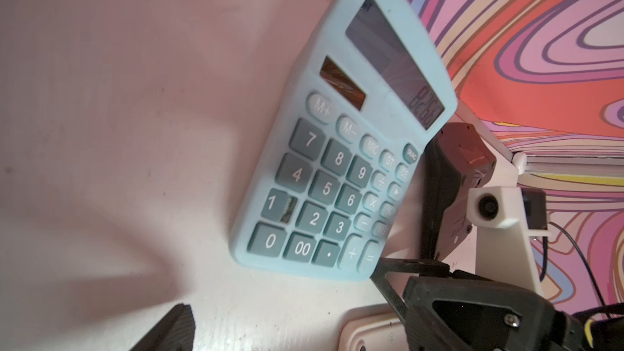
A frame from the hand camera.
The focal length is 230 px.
you're the gripper. is the calculator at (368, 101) less than 20 cm from your fingertips? Answer in JSON.

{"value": true}

